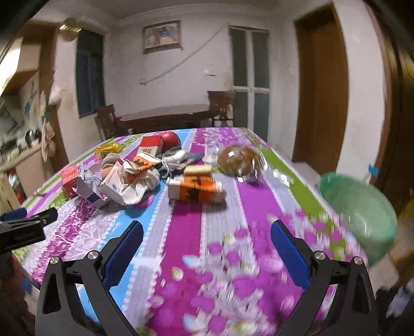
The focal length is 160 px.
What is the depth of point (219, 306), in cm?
10.7
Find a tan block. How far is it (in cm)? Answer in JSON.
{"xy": [198, 169], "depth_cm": 28.4}
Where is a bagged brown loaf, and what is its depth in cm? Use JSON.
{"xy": [239, 159], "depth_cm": 31.3}
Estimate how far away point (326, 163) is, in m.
1.580
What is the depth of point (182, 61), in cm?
192.7
